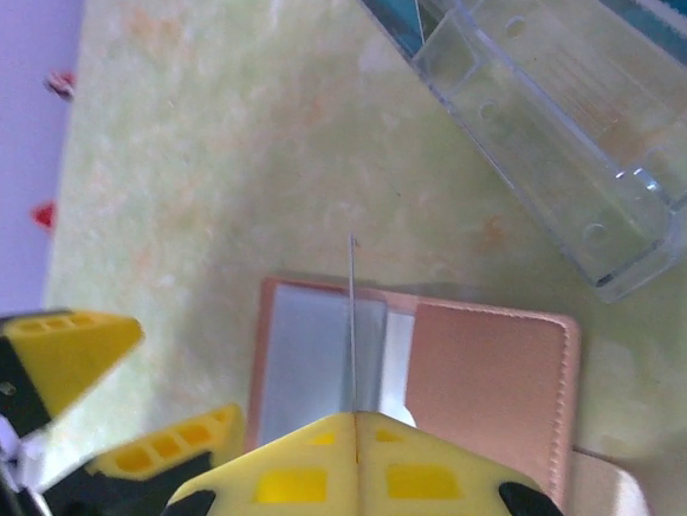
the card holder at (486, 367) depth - 16 centimetres
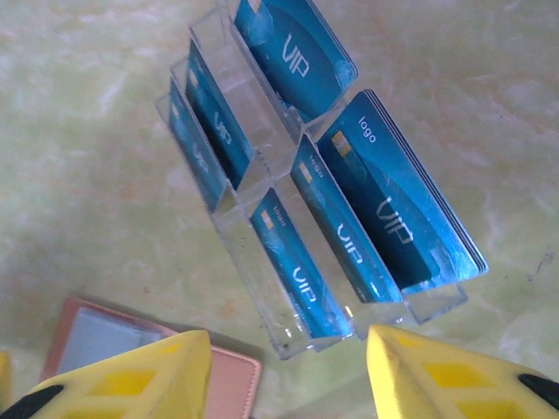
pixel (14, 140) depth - 29 centimetres
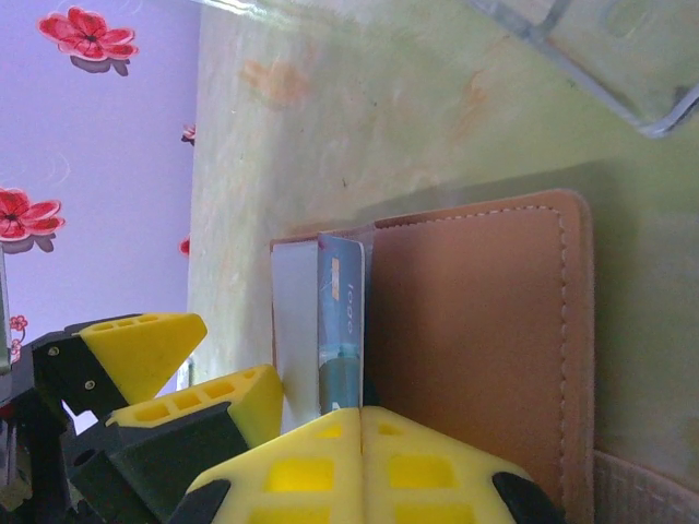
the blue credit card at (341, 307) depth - 12 centimetres
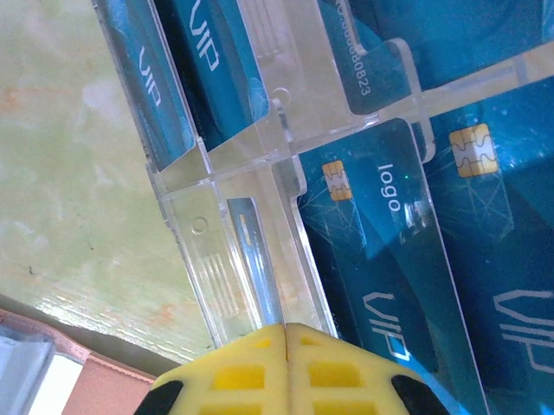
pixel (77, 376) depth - 16 centimetres
